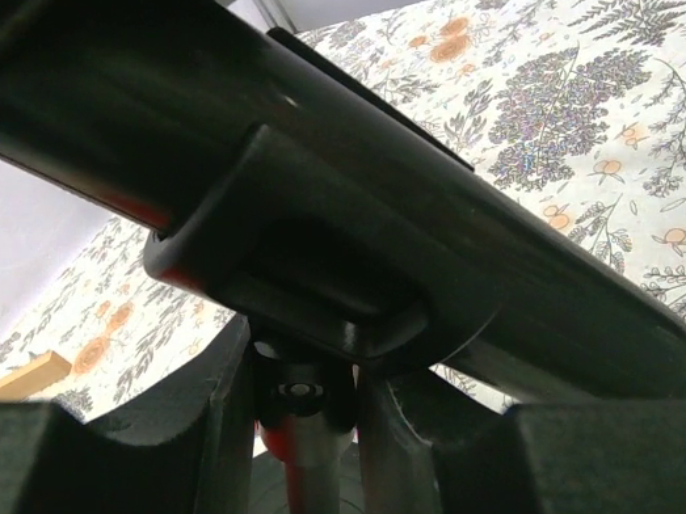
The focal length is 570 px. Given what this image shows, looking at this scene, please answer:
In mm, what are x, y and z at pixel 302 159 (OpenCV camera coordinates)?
(-5, -12, 71)

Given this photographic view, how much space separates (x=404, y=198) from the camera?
78mm

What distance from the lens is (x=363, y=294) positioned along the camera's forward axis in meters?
0.085

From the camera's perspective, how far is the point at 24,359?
53.5 cm

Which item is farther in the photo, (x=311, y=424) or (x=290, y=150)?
(x=311, y=424)

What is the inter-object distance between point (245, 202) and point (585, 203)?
0.976 feet

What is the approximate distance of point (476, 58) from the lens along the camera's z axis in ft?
1.619

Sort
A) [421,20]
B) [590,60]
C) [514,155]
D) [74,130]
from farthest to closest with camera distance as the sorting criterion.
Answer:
[421,20]
[590,60]
[514,155]
[74,130]

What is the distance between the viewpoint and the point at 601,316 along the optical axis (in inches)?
3.79

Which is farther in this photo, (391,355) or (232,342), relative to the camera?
(232,342)

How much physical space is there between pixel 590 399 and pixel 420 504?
2.40 inches

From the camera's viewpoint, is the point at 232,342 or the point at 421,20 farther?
the point at 421,20

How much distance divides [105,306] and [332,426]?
46.6 centimetres

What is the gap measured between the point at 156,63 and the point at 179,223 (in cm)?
2.1

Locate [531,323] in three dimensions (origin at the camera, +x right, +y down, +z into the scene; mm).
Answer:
(30, 10, 91)

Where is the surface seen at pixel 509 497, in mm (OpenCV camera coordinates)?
(11, 17, 40)

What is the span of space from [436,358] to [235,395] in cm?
3.2

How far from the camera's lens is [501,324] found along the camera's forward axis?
0.293 ft

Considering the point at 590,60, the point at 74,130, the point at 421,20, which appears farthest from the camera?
the point at 421,20

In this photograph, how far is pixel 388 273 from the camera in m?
0.082

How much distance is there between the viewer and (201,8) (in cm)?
6.8

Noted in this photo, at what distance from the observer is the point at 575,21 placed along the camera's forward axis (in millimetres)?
454

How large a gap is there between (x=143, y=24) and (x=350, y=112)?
0.028 metres
